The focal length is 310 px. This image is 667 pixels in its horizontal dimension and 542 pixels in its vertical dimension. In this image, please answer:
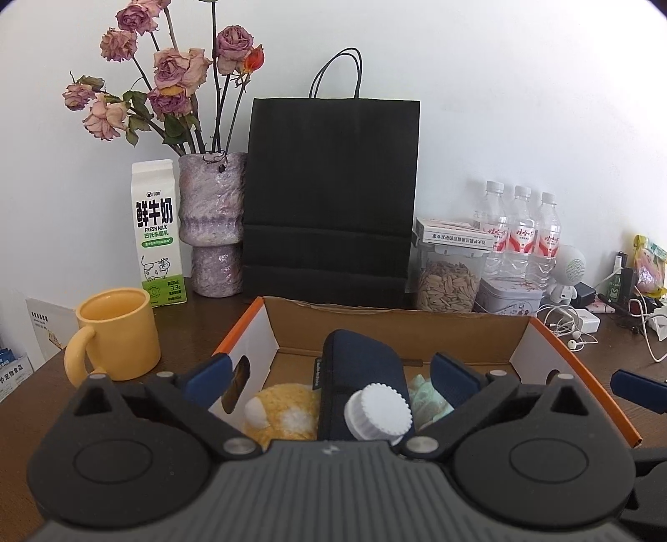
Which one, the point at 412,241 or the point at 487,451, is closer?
the point at 487,451

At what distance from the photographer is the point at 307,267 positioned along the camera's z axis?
47.5 centimetres

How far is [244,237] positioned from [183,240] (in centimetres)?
10.5

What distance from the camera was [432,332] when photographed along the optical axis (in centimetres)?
33.7

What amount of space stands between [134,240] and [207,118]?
1.074 ft

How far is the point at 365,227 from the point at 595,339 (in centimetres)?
45.3

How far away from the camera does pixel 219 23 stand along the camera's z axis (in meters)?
0.44

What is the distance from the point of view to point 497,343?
0.34m

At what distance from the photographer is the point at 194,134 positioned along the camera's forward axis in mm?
404

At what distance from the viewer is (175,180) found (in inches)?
17.52

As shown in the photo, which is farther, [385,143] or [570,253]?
[570,253]

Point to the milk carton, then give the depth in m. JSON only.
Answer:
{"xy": [157, 232], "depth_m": 0.422}

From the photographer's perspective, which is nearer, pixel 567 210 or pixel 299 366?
pixel 299 366

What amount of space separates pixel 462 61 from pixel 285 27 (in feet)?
1.12

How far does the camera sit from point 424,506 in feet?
0.13

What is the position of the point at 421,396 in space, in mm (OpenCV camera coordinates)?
(69, 90, 219)

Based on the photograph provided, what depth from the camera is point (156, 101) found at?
0.32 m

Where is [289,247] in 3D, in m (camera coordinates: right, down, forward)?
(-0.064, -0.047, 0.469)
